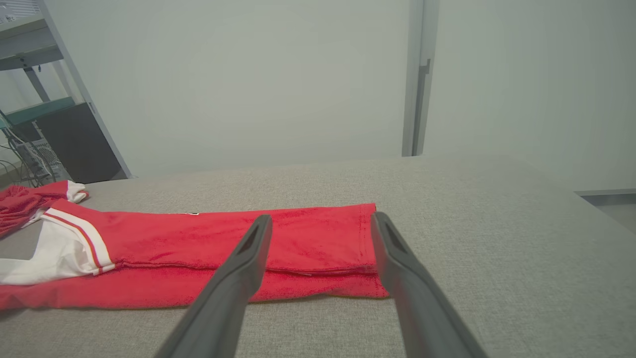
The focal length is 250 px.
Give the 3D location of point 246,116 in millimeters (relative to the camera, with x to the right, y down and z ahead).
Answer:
(-219, -253, 743)

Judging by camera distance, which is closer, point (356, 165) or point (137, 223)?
point (137, 223)

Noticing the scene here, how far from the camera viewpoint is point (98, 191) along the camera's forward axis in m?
0.47

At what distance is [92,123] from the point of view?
1.49 metres

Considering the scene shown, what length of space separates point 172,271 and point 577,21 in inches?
37.87

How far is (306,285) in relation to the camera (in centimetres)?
21.1

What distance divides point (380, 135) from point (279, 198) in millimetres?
495

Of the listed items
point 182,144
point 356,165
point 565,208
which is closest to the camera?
point 565,208

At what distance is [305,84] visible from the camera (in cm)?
68.1

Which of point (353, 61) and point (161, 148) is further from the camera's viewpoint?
point (161, 148)

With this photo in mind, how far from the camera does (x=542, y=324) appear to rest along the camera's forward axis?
0.570 feet

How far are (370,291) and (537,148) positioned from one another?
827 mm

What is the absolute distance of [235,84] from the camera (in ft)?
2.29

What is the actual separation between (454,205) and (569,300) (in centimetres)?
14.3

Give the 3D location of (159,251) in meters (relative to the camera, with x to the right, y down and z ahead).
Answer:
(-0.169, 0.056, 0.258)

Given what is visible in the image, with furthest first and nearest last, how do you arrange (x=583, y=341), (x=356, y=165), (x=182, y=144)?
(x=182, y=144) → (x=356, y=165) → (x=583, y=341)

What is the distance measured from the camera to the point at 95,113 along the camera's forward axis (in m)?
0.77

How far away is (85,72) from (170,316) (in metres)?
0.90

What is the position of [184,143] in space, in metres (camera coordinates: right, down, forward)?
(-0.443, -0.185, 0.808)

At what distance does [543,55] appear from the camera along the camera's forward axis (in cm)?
58.9

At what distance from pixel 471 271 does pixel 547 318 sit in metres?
0.06

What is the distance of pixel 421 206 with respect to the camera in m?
0.31

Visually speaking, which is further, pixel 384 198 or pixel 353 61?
pixel 353 61
